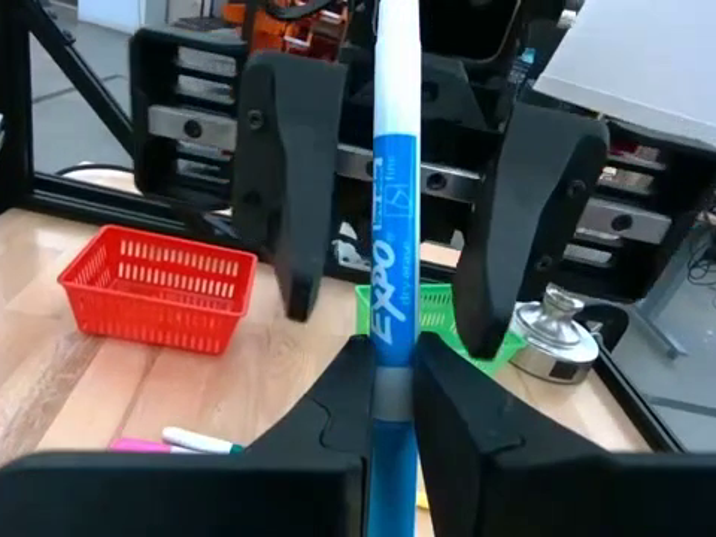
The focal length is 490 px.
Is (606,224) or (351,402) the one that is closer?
(351,402)

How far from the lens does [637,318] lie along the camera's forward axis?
2908 millimetres

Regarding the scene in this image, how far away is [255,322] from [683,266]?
2849 mm

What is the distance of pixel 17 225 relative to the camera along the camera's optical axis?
51.3 cm

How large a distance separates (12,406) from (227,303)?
8.19 inches

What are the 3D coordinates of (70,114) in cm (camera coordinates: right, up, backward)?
(-188.7, 101.5, -306.9)

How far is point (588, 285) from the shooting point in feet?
0.557

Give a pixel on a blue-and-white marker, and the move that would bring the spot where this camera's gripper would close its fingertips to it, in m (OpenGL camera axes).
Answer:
(393, 224), offset (0.001, 0.028, 0.011)

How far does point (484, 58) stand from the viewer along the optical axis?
0.165 meters

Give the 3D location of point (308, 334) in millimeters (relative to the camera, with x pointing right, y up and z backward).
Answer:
(-52, -68, -496)

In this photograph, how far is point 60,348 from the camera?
1.252 feet

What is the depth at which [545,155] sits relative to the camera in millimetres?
132

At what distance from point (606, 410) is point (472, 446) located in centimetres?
54.6

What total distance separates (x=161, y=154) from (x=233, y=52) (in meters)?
0.043

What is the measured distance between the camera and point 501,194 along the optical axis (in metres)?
0.119

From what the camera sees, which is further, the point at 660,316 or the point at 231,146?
the point at 660,316

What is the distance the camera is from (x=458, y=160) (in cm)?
16.1

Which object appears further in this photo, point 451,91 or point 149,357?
point 149,357
